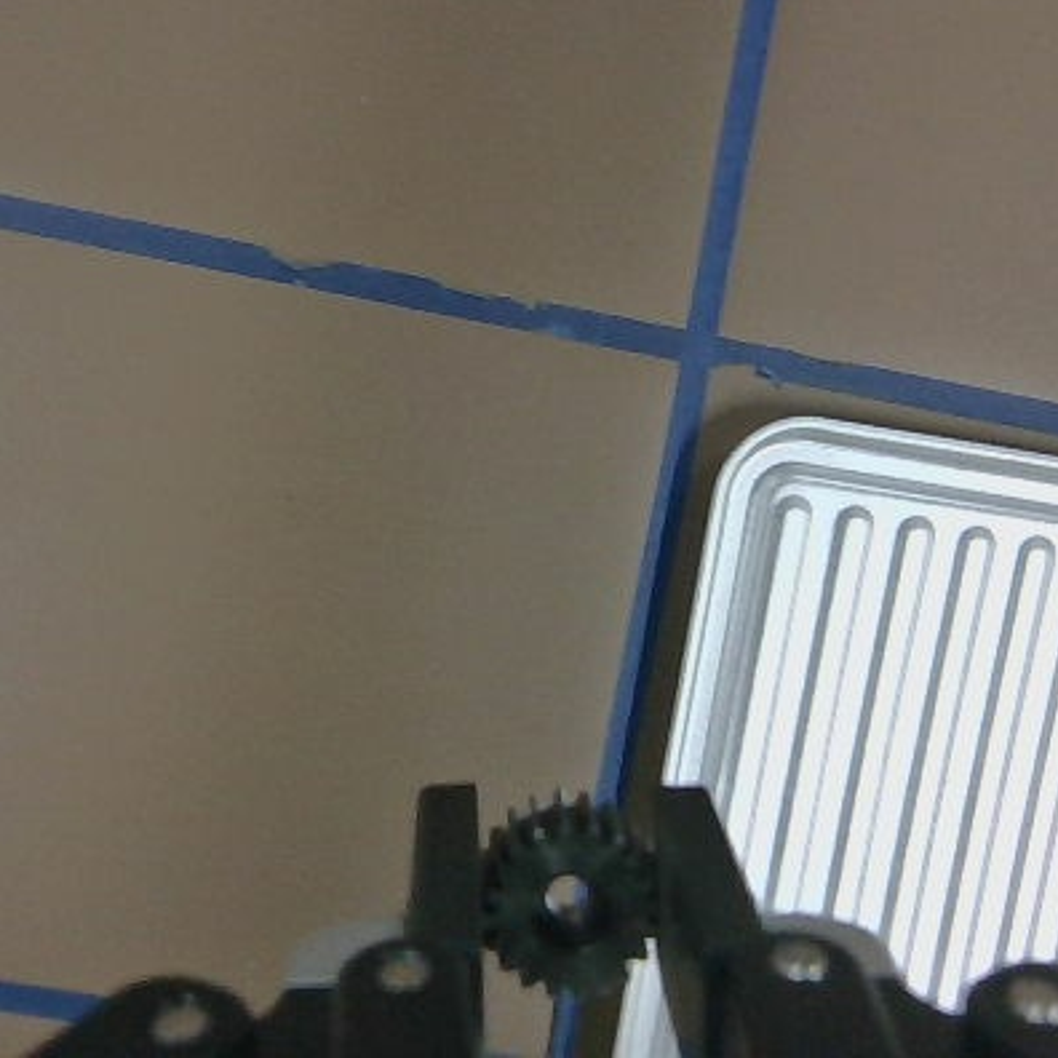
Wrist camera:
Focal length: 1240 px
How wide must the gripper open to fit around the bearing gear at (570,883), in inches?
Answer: Roughly 0.7 inches.
